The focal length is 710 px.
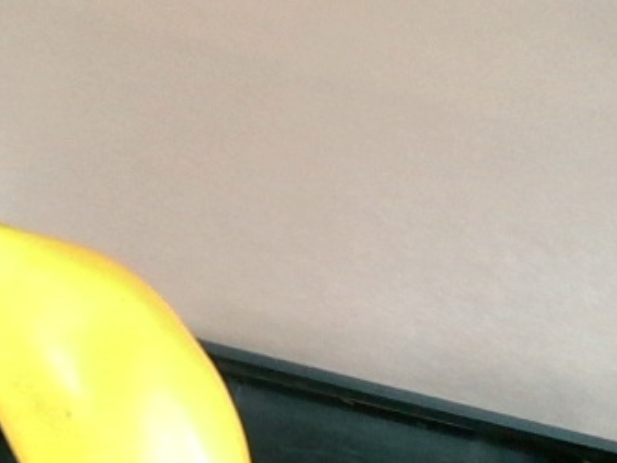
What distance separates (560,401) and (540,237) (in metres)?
0.08

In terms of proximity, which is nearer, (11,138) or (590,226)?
(11,138)

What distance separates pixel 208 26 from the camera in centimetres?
34.4

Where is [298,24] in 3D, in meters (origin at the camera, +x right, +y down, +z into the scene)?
(-0.006, -0.099, 0.352)

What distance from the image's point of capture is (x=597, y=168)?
370mm

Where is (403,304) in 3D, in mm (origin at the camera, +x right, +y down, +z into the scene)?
(43, 34, 344)

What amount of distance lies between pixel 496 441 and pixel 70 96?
0.834ft

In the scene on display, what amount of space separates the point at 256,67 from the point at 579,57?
0.16 metres

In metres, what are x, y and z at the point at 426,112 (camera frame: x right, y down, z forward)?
(0.055, -0.057, 0.358)

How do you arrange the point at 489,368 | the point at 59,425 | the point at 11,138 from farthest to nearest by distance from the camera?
the point at 489,368 > the point at 11,138 > the point at 59,425

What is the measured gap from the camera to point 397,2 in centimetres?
36.2

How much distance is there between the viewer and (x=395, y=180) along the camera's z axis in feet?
1.15

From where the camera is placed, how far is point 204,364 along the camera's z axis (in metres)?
0.12

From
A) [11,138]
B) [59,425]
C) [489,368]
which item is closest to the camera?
[59,425]

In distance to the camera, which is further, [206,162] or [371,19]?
[371,19]

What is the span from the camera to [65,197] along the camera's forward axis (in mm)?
321

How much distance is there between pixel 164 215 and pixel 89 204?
3.5cm

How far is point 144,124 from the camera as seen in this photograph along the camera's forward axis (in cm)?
33.2

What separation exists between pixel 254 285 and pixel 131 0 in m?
0.15

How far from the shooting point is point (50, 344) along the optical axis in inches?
4.41

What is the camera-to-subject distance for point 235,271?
0.33 m

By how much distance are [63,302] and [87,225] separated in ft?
0.70
